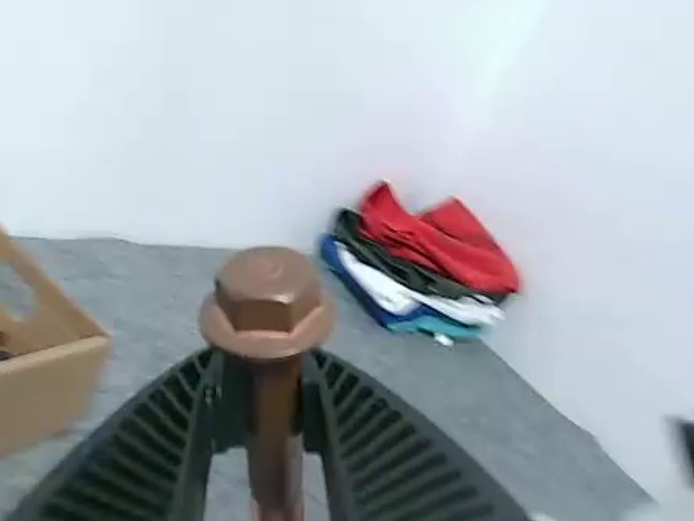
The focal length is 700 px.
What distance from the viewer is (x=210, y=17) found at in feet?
1.806

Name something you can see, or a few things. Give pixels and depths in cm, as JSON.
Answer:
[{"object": "copper bolt", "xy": [266, 307], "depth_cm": 10.8}]

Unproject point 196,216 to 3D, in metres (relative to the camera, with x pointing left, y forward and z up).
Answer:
(0.144, 0.665, 0.042)

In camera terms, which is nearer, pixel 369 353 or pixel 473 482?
pixel 473 482

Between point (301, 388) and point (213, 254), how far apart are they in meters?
0.583

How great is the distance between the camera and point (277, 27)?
0.595 meters

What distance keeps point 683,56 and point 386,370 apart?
15.80 inches

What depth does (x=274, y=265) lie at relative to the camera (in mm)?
114

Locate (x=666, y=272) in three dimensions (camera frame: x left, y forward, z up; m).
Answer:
(-0.300, 0.681, -0.011)

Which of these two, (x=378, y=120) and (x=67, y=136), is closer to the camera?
(x=67, y=136)

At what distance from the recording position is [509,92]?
79.8 centimetres

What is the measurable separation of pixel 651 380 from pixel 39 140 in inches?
23.11

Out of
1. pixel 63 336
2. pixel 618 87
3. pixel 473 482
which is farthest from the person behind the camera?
pixel 618 87

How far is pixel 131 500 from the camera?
9.0 cm

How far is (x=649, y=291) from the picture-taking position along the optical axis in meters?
0.693

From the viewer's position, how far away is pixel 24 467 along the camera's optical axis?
0.369 metres

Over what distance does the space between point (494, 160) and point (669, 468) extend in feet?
1.185

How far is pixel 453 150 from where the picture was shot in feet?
2.790
